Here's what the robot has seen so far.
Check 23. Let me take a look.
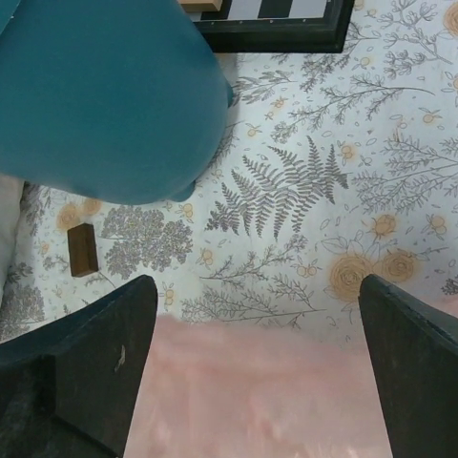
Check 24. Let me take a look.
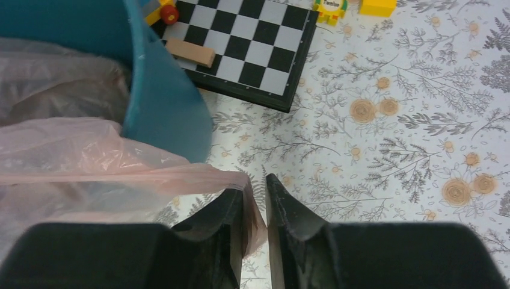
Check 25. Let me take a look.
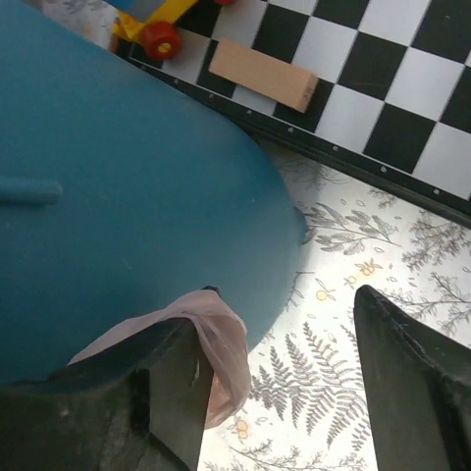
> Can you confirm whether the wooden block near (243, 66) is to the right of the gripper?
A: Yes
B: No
B
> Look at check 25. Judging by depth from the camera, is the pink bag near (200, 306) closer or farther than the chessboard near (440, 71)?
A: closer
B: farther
A
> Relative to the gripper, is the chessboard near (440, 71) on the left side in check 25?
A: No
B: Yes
A
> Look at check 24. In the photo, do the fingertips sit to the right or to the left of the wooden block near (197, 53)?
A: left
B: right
B
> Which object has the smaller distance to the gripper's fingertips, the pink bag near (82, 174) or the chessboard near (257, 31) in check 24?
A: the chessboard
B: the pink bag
B
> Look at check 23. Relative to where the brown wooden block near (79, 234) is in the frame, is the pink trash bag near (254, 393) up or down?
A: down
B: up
A
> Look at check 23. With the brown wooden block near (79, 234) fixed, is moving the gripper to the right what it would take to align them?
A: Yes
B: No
B
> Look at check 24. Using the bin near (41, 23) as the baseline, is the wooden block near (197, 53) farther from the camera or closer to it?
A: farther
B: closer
A
